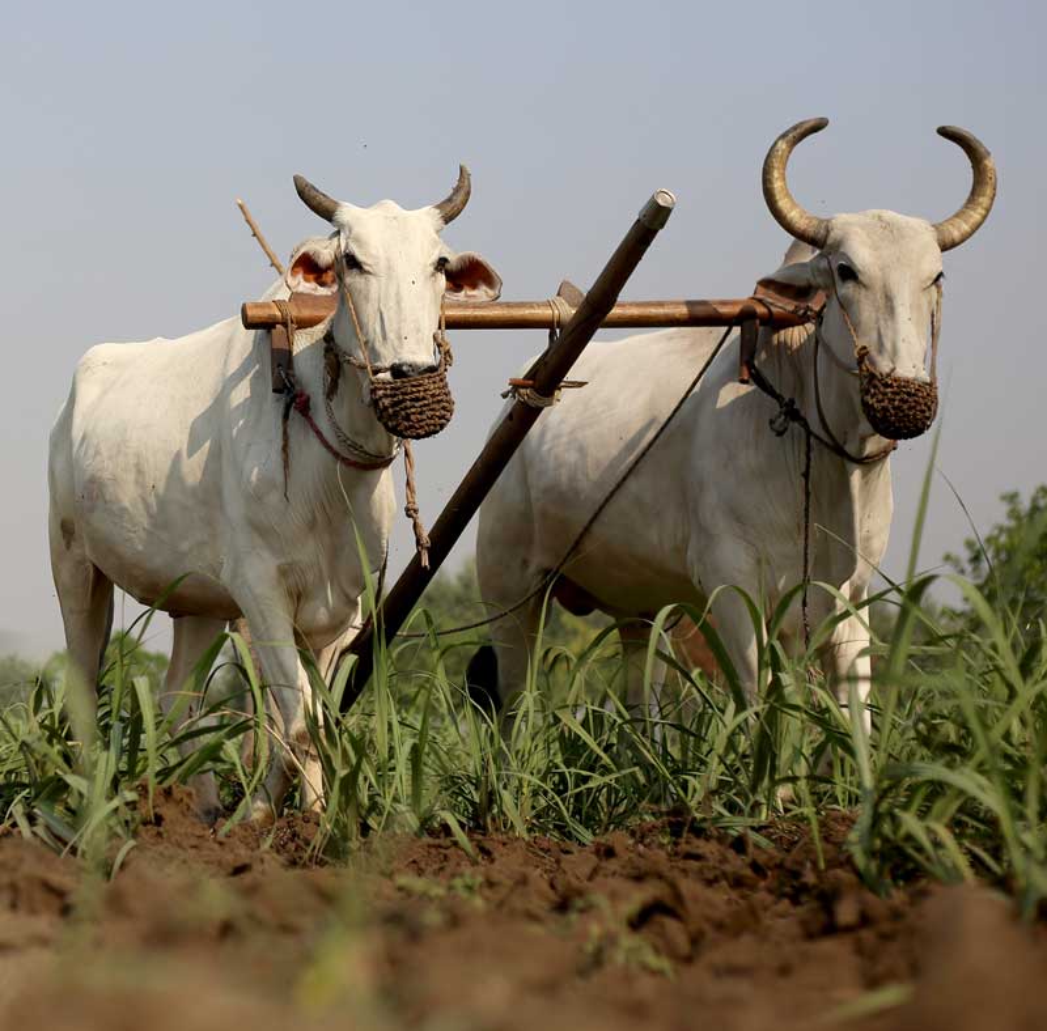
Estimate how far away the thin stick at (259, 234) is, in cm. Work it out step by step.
Endpoints: (236, 199), (283, 276)
True size: about 33.1 cm
Size in pixels = sqrt((283 - 236)^2 + (276 - 199)^2) = 90 px
Focal length: about 3460 px
Depth = focal length * true size / size in pixels = 3460 * 33.1 / 90 = 1272.5 cm
